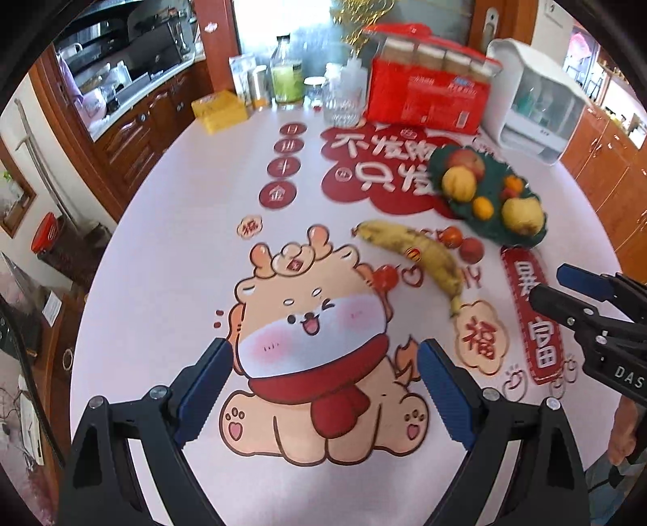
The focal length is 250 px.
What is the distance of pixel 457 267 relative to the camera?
248mm

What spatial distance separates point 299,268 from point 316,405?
15.0cm

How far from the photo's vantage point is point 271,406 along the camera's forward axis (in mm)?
212

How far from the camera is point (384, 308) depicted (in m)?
0.258

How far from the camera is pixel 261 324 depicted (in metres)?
0.252

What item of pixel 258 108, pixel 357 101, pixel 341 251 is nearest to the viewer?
pixel 341 251

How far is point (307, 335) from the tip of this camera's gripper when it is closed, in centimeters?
11.9

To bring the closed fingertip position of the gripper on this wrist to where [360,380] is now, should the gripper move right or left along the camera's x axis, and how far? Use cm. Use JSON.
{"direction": "right", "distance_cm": 3.7}

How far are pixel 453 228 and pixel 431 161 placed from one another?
0.461 feet

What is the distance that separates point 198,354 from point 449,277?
0.284m

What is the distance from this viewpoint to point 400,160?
15.13 inches

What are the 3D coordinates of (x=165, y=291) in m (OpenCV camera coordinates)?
(-0.200, 0.022, 0.272)

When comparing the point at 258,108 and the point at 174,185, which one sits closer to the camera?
the point at 174,185

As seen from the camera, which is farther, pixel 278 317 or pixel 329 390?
pixel 278 317

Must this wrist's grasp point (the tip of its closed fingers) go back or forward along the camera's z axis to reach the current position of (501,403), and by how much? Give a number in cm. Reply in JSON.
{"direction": "back", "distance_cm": 7.1}

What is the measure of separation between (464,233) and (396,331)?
18.1 cm

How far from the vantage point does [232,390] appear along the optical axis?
0.716ft

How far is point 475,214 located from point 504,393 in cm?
24.8

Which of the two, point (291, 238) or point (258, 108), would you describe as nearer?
point (291, 238)

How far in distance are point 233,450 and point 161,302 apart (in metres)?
0.195

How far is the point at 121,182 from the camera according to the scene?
91.3 centimetres

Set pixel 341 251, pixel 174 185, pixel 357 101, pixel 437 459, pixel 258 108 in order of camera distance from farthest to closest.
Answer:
pixel 258 108 → pixel 357 101 → pixel 174 185 → pixel 341 251 → pixel 437 459

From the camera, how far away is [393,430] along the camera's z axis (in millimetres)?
197

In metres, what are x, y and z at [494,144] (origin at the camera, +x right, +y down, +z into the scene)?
(0.431, -0.324, 0.447)

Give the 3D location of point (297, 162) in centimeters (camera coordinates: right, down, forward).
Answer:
(-4.0, -18.4, 38.1)

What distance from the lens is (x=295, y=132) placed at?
433 millimetres

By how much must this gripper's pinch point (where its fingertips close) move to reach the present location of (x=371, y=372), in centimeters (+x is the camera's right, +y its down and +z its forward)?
(4.8, 6.1, 9.6)
